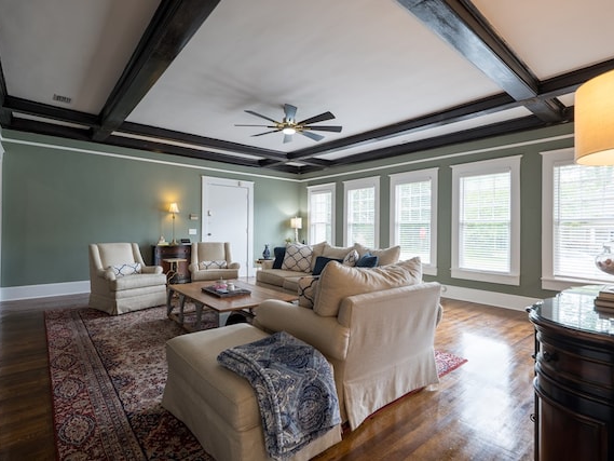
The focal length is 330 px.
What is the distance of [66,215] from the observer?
5.62 meters

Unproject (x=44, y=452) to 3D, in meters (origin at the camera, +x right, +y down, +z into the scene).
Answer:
(-1.39, 1.18, 1.76)

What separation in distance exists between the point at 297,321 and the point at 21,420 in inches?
70.9

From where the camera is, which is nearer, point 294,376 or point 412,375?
point 294,376

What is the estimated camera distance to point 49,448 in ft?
5.89

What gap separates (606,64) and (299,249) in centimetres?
438

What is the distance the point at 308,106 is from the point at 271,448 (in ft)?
12.8

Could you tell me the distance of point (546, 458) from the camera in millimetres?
1165

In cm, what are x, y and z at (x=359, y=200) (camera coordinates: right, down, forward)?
(119, -68, 728)

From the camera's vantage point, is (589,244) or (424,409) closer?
(424,409)

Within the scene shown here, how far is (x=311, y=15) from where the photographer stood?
2.51 metres

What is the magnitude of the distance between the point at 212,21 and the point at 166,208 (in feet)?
15.4

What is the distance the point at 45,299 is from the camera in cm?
524

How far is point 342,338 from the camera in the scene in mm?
1828

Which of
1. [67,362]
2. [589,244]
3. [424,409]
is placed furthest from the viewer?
[589,244]

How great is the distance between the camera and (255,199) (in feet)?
26.3

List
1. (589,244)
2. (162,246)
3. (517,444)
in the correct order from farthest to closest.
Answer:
(162,246) → (589,244) → (517,444)

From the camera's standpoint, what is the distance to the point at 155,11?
2.51 metres

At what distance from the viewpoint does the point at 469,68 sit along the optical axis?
3.31m

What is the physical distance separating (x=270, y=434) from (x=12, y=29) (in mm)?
3663

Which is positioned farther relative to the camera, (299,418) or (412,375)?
(412,375)

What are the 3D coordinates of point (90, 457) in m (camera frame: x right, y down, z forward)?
(-1.12, 1.17, 1.72)

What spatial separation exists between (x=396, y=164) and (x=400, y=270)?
15.1ft
